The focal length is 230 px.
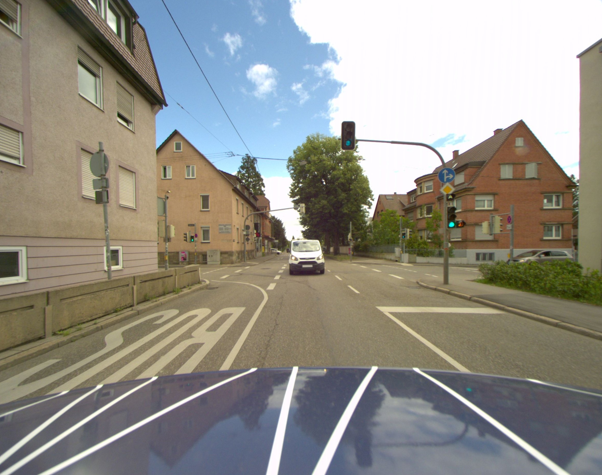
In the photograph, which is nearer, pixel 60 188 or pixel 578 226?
pixel 60 188

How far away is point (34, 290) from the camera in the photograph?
5212 mm

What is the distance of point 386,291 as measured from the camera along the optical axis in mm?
8736

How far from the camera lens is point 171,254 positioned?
71.3 ft

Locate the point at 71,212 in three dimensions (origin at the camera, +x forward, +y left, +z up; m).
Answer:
(6.21, 6.18, 0.68)

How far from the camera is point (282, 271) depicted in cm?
1585

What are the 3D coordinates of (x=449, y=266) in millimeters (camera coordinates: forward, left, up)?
(20266, -12670, -2510)

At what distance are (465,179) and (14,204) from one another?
29426 millimetres

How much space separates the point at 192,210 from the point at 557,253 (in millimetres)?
30064

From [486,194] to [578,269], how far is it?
15280 mm

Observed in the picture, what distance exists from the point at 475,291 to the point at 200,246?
20.8 meters

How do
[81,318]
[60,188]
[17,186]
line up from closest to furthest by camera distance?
[81,318] → [17,186] → [60,188]

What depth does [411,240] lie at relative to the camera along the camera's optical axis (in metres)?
22.5

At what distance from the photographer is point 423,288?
9.36m

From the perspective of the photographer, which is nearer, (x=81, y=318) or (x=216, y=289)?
(x=81, y=318)

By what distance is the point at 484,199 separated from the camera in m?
22.6

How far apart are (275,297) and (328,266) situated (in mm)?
12004

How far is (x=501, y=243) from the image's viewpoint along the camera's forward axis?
2237 centimetres

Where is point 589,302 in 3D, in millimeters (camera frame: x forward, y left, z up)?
(6102, -7399, -1690)

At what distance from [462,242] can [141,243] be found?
85.7ft

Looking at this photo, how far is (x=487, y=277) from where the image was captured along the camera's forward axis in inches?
366

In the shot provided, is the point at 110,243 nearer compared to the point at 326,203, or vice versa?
the point at 110,243

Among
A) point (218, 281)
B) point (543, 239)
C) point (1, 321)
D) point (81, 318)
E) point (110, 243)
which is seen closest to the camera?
point (1, 321)
